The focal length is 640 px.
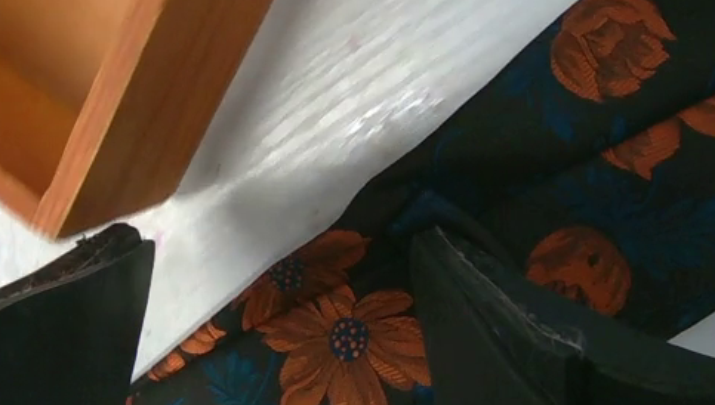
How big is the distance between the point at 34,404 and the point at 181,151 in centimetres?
8.6

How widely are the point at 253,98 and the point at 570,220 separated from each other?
80 millimetres

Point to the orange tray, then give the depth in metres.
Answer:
(160, 28), 0.115 metres

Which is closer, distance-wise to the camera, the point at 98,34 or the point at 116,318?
the point at 116,318

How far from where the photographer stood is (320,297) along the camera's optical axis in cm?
16.0

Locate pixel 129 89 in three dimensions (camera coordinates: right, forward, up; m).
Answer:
(-0.043, 0.118, 0.021)

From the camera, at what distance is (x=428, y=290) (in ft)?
0.46

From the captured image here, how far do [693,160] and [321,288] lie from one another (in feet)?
0.28

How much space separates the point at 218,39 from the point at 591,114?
0.08 m

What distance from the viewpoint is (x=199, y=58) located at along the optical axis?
136mm

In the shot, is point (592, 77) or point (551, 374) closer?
point (551, 374)

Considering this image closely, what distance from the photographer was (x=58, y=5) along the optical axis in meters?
0.17

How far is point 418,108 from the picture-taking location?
153mm

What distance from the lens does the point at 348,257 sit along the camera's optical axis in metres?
0.16

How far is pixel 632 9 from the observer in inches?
5.30

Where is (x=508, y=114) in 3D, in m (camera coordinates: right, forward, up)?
(0.033, 0.144, 0.019)

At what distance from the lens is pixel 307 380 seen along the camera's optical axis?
6.39 inches

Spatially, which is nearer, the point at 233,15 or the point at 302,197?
the point at 233,15
